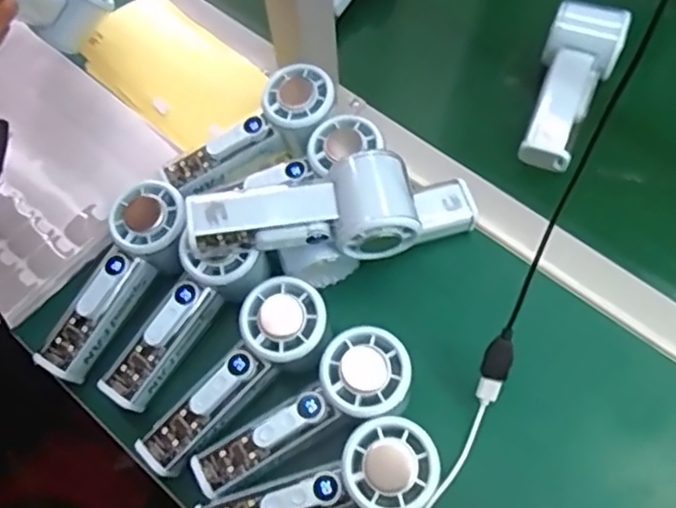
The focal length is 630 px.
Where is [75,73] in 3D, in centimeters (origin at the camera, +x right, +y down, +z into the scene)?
(-23.7, -16.3, 56.7)

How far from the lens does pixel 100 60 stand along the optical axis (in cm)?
58.5

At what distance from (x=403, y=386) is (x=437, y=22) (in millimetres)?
615

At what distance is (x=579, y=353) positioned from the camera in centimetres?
55.1

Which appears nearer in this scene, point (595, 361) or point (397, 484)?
point (397, 484)

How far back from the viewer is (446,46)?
875 millimetres

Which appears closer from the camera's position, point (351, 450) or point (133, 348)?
point (351, 450)

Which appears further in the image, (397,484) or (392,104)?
(392,104)

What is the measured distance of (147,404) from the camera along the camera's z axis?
0.447 m

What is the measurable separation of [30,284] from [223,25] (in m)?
0.897

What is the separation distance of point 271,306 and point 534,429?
294mm

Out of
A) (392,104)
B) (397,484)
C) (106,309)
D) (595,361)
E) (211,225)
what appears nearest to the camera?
(397,484)

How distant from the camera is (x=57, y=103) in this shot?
0.558m

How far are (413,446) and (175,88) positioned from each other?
0.410 meters

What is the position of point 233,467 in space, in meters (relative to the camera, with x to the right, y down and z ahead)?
(-0.067, 0.137, 0.402)

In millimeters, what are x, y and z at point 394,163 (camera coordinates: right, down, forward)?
(38, -62, 430)

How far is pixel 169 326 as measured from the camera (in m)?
0.433

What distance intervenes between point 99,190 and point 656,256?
2.193ft

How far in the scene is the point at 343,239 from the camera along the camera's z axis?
409 millimetres

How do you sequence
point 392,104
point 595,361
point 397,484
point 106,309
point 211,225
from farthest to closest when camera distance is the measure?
1. point 392,104
2. point 595,361
3. point 106,309
4. point 211,225
5. point 397,484

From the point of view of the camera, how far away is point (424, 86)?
940mm

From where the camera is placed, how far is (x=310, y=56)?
499 millimetres

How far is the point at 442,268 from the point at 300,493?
20.6 cm
